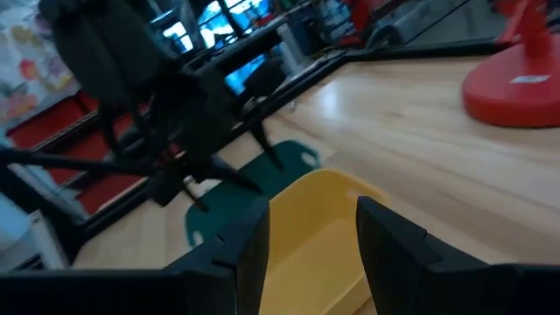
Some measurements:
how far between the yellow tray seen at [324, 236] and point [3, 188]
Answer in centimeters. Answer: Roughly 59.9 cm.
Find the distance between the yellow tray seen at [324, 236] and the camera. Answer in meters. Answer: Roughly 0.268 m.
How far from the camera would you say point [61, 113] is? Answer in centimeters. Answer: Roughly 209.3 cm.
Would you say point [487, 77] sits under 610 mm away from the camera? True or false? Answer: True.
